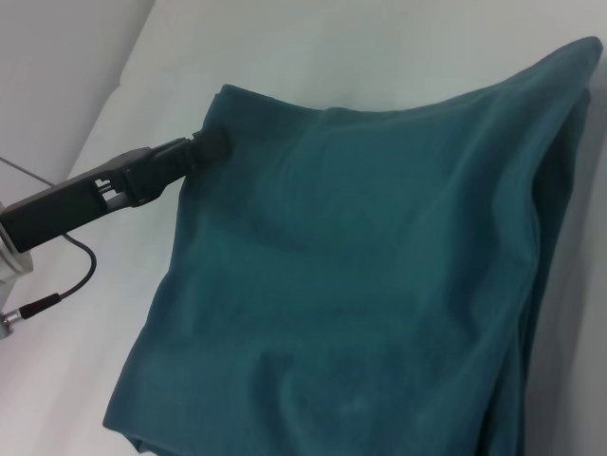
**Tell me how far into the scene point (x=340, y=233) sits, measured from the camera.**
approx. 0.331 meters

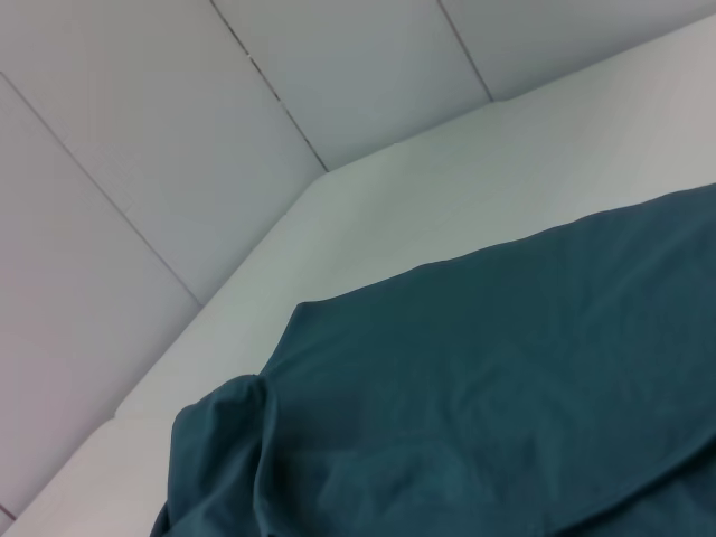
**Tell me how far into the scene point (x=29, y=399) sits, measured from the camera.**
approx. 0.874 meters

